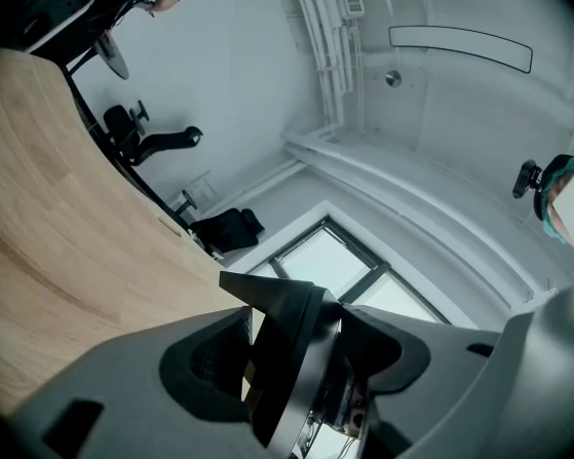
Prompt: Am I right that point (x=240, y=141) is closer to the camera than point (x=392, y=251), or not? Return a boolean.
Response: False

Prompt: Identify whichever of point (x=413, y=265) and point (x=239, y=195) lies farther from the camera.
Response: Point (x=239, y=195).

Prompt: Depth check: which is nearer the camera, point (x=323, y=237) or point (x=375, y=277)?
Response: Point (x=375, y=277).

Prompt: How far off is point (x=278, y=219) from whoever took this picture?
Response: ~1.88 m.

Prompt: Between point (x=239, y=195) and point (x=413, y=265), what's the distance?
Response: ~2.09 m.

